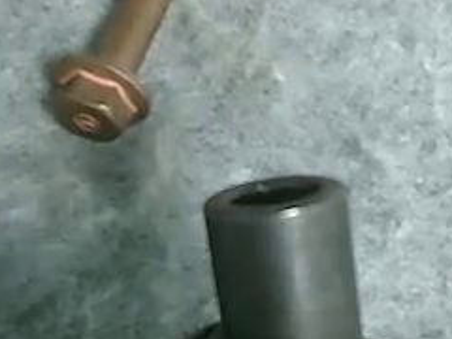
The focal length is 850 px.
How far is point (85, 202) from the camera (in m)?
0.171
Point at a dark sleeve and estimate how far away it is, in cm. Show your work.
Pixel: (281, 290)
Edges: (222, 331), (359, 314)
Size in the image = √((359 - 222)² + (331 - 314)²) = 138 px
True size ≈ 1.9 cm
Distance = focal length × true size / size in the image = 850 × 1.9 / 138 = 11.7 cm
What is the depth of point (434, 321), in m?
0.178
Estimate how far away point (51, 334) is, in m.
0.159
